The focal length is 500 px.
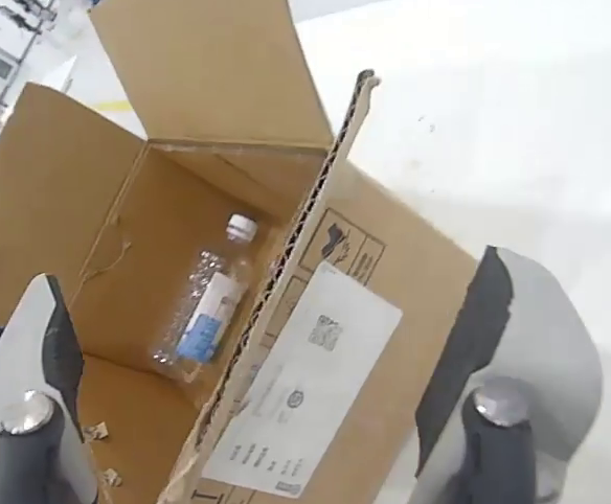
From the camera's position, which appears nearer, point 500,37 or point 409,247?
point 409,247

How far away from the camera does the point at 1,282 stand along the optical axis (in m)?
0.474

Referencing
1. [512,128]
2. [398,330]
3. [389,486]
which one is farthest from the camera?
[512,128]

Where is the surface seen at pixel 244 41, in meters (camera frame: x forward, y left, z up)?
(0.268, 0.034, 0.112)

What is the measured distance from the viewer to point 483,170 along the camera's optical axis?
380mm

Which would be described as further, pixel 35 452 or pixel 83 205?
pixel 83 205

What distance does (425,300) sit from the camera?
0.289 meters

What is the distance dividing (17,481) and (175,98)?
13.21 inches

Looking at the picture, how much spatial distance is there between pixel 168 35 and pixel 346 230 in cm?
18.6

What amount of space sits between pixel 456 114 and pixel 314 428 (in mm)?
284

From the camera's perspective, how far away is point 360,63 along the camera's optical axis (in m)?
0.559

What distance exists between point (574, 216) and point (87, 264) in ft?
1.368

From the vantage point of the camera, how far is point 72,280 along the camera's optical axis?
48.1 centimetres

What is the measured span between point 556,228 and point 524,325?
0.854 feet

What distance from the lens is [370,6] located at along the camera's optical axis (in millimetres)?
593

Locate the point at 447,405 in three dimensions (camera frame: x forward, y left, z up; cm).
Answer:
(9.1, -2.5, -2.8)

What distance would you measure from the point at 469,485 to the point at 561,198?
295 millimetres

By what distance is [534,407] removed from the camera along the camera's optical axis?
0.281ft

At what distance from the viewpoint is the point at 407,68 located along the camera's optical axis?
0.496 m

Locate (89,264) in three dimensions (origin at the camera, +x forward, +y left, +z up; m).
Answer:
(0.482, 0.217, -0.012)

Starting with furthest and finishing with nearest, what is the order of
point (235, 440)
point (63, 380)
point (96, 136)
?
point (96, 136) → point (235, 440) → point (63, 380)

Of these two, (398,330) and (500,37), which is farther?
(500,37)

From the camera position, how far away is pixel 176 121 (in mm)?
392
